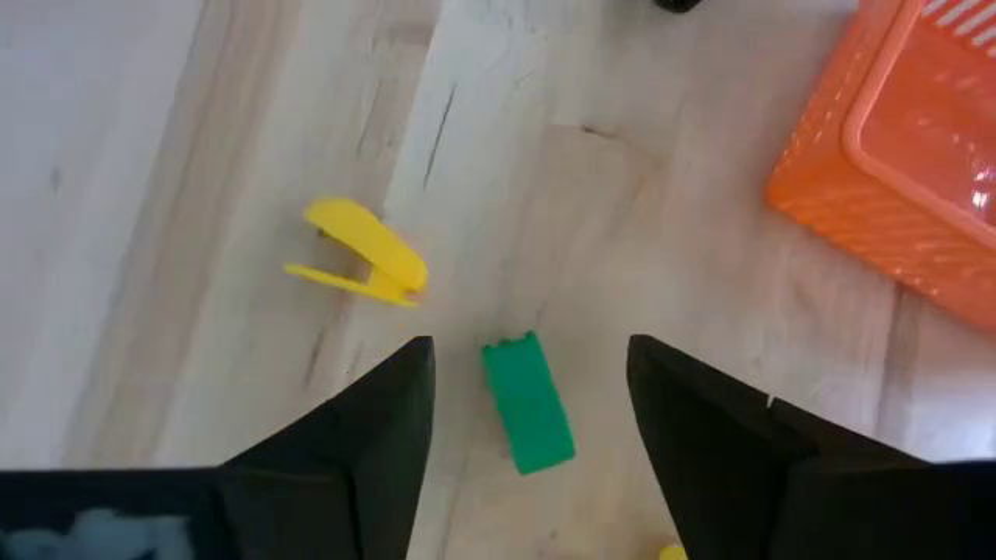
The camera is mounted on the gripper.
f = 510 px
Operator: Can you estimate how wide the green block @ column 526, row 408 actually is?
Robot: 17 millimetres
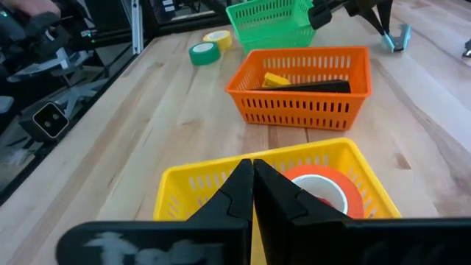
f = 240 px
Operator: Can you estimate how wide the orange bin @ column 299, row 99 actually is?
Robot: 145 millimetres
